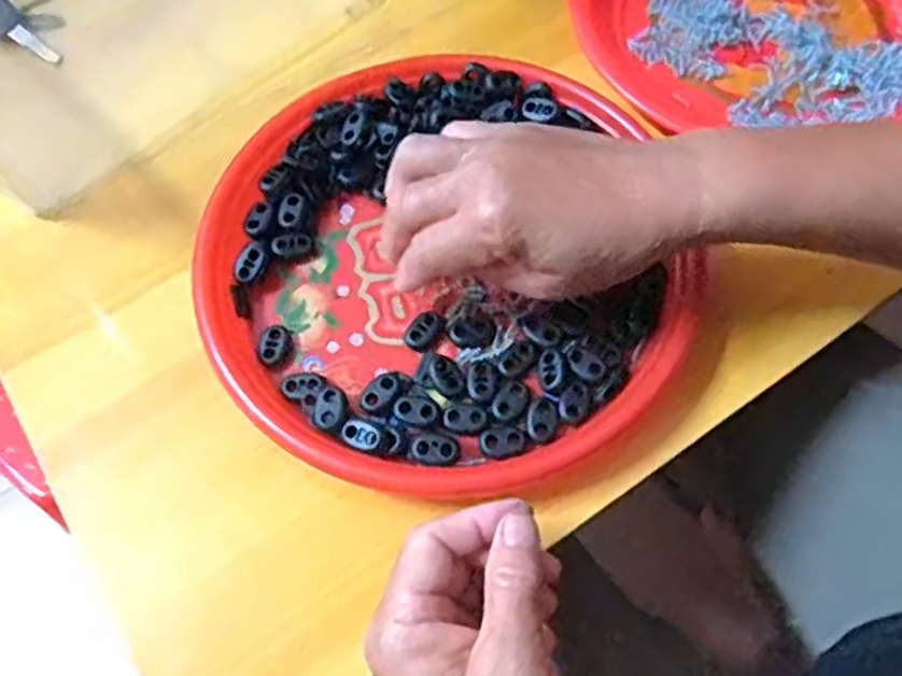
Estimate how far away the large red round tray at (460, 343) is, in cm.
38.4
